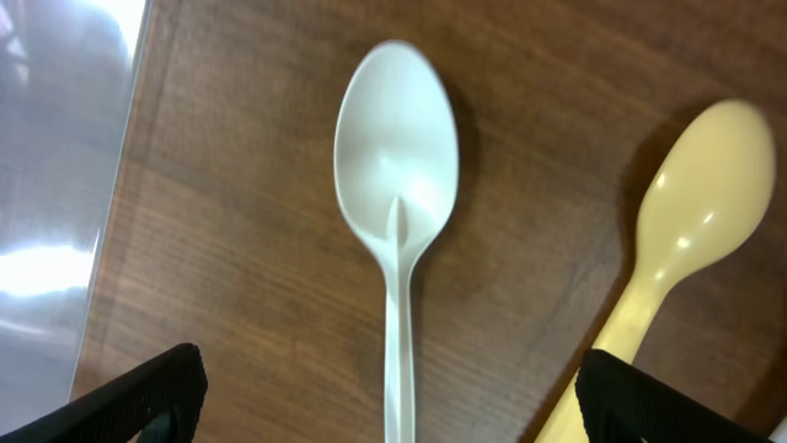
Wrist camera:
sideways and up-down fingertip shift to the spoon @ (706, 198) ... Right by 9.0 centimeters, up by 3.0 centimeters
approach-axis distance from fingertips to the spoon @ (706, 198) ... 3.4 centimeters
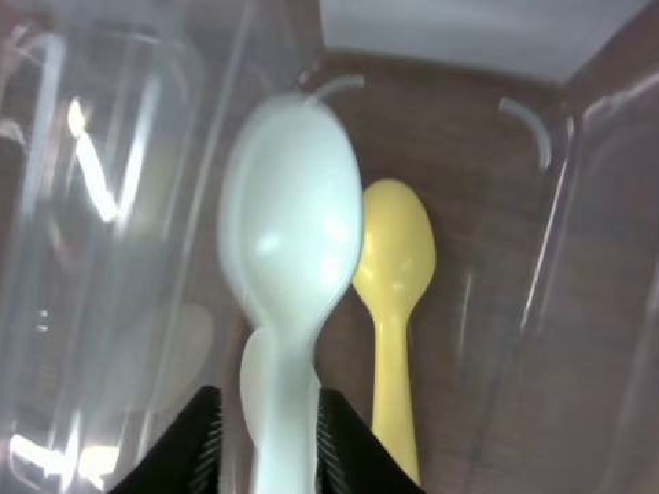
approach-axis distance from fingertips to the spoon @ (397, 265) ... 7.8 centimeters
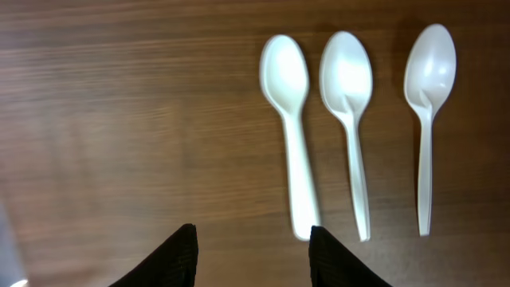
approach-axis distance from fingertips to the white spoon @ (346, 70) ... 11.7 centimeters
